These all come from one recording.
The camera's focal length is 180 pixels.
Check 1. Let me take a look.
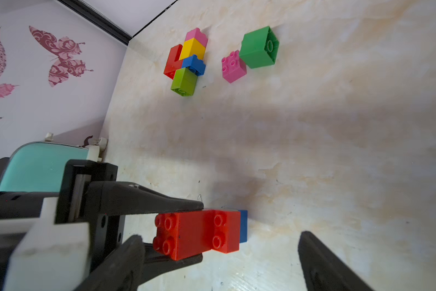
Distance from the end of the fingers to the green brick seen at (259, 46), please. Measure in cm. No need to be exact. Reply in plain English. The green brick seen at (259, 46) is 22 centimeters away.
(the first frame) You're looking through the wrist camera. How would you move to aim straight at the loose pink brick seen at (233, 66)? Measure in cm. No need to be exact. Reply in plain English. Needs 2 centimeters to the right and 6 centimeters up to point at the loose pink brick seen at (233, 66).
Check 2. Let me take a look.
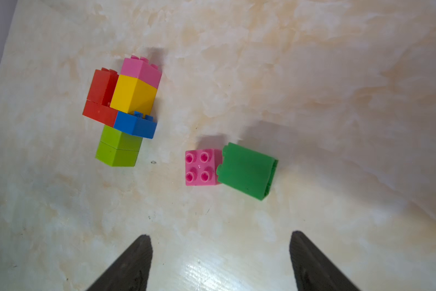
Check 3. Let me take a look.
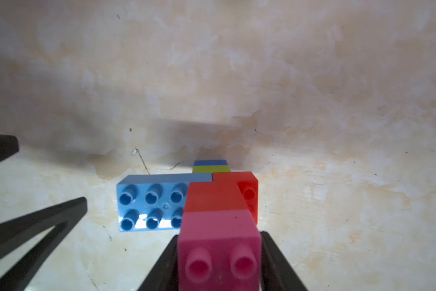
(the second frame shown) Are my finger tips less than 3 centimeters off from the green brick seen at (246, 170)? no
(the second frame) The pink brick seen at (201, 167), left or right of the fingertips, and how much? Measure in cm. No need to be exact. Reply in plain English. 2 centimeters to the left to line up with the pink brick seen at (201, 167).
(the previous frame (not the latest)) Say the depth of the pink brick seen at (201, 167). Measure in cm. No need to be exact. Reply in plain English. Looks like 17 centimeters.
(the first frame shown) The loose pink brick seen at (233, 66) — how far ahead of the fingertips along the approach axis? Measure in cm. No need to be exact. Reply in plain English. Roughly 22 centimeters.
